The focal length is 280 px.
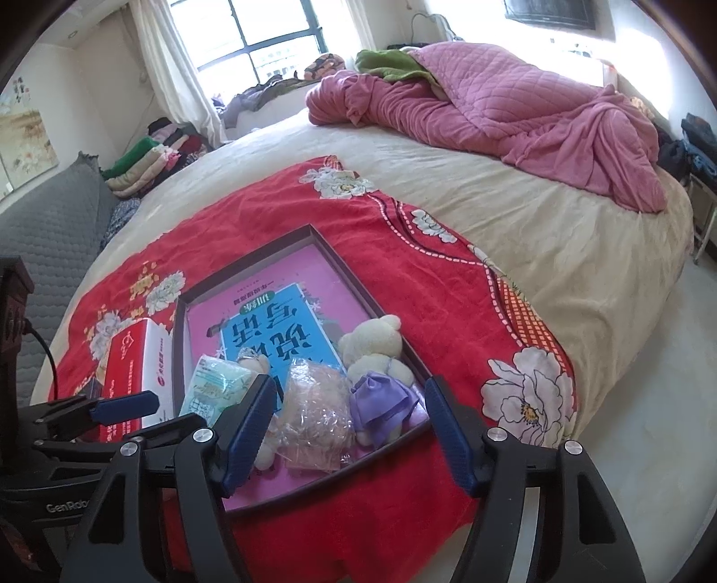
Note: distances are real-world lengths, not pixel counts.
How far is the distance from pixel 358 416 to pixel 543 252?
28.4cm

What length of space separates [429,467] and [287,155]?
2.938 ft

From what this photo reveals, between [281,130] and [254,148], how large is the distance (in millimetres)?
242

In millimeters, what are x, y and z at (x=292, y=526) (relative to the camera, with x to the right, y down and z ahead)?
(-46, 167, 159)

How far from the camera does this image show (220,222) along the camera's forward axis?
1.762 ft

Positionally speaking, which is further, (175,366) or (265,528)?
(175,366)

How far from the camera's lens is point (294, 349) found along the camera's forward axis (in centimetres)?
27.3

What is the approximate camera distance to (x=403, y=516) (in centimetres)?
15.7

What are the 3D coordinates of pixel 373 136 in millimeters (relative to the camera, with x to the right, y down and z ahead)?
(60, -515, 720)

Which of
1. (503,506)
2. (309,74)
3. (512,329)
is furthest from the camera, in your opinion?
(309,74)

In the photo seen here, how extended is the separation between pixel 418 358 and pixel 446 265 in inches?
5.42

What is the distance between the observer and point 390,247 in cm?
34.0

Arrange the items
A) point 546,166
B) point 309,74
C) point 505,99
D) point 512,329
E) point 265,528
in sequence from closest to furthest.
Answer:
1. point 265,528
2. point 512,329
3. point 546,166
4. point 505,99
5. point 309,74

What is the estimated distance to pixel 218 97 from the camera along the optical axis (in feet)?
6.856

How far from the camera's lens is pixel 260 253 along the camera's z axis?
367 mm

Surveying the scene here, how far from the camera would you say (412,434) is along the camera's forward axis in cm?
17.1

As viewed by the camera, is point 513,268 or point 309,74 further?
point 309,74

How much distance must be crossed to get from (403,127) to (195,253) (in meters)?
0.618

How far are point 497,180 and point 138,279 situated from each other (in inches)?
30.63

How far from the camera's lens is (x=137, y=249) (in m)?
0.658

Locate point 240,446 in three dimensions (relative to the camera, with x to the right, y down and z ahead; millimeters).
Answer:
(-36, 45, 76)

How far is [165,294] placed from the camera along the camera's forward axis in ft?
1.396

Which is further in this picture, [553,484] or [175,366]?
[175,366]
